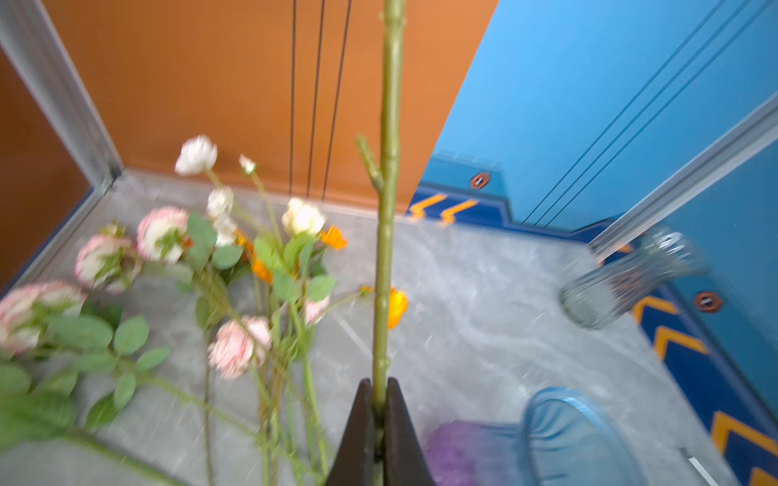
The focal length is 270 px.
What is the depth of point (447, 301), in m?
0.533
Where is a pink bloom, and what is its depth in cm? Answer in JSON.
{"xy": [168, 218], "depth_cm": 38.4}
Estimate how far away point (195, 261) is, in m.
0.395
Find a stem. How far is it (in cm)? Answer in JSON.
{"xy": [74, 436], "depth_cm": 29.4}
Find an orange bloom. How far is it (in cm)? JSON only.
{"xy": [333, 238], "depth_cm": 50.5}
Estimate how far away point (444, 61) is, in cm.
43.5
